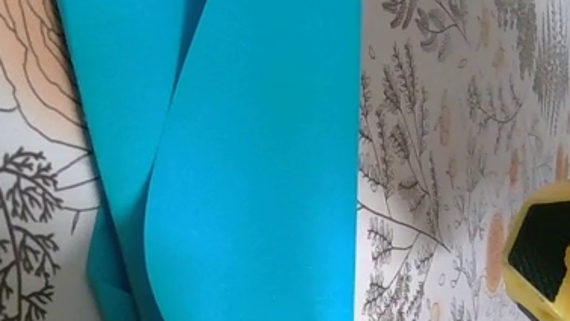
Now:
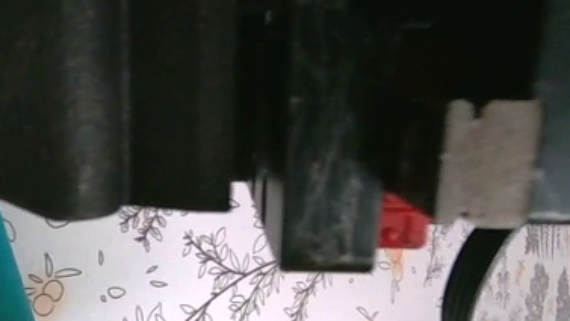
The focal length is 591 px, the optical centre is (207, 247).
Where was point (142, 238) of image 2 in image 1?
out of view
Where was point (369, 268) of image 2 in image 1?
moved
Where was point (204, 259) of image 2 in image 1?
out of view
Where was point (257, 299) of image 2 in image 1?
out of view
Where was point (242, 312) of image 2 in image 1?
out of view
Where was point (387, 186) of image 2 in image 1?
moved
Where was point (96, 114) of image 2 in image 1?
out of view
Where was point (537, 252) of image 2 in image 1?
out of view
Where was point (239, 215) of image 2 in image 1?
out of view
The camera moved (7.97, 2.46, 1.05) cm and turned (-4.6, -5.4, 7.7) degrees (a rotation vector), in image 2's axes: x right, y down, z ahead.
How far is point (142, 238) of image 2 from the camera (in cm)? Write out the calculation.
Same point in image 1: out of view, so can't triangulate
Depth by eye: about 15.1 cm
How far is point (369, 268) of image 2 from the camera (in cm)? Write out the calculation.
Same point in image 1: it moved, so can't triangulate
Depth by eye: about 5.3 cm
